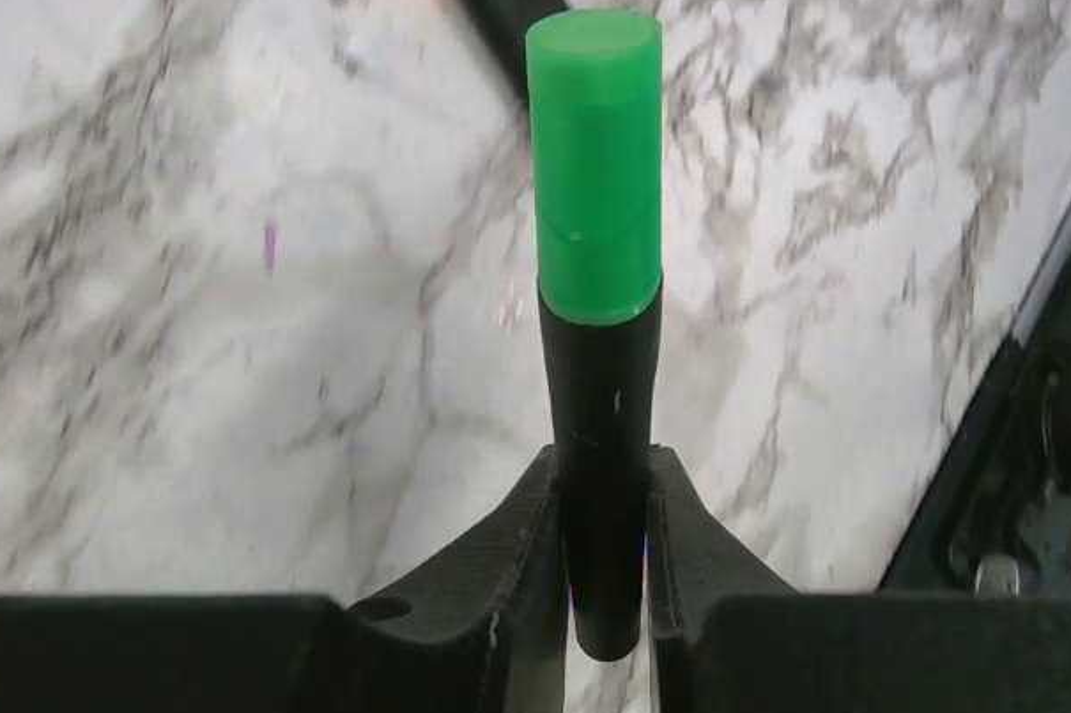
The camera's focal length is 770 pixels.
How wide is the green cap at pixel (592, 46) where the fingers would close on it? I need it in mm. 14 mm
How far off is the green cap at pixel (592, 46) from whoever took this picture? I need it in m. 0.078 m
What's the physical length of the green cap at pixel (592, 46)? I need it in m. 0.036 m
